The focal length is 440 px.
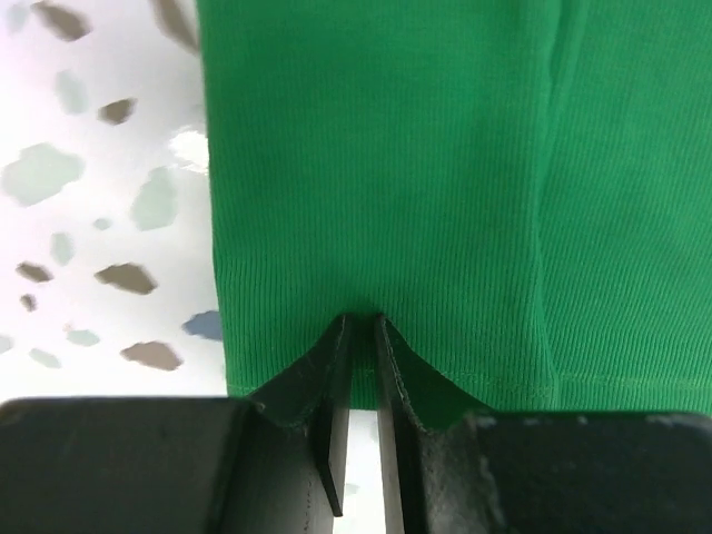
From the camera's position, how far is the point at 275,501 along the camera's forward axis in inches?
2.00

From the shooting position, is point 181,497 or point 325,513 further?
point 325,513

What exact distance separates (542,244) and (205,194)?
10.7cm

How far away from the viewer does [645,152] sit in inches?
5.13

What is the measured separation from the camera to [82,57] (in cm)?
12.1

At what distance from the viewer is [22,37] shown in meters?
0.119

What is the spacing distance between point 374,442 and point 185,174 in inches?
4.77

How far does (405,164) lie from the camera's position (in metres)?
0.131

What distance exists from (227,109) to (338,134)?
1.28 inches

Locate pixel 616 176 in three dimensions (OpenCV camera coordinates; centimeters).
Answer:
(7.7, -3.0, 13.2)

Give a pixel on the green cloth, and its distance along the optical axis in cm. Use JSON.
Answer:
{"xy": [363, 327], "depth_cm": 14.4}

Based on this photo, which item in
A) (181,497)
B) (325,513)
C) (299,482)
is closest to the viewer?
(181,497)

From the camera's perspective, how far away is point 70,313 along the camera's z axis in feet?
0.501

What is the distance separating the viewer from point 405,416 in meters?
0.068

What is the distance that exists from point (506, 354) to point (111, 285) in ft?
0.442

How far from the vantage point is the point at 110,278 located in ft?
0.484

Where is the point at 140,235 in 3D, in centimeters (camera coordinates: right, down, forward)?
(-7.3, -1.3, 14.1)

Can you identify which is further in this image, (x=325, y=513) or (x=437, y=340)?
(x=437, y=340)
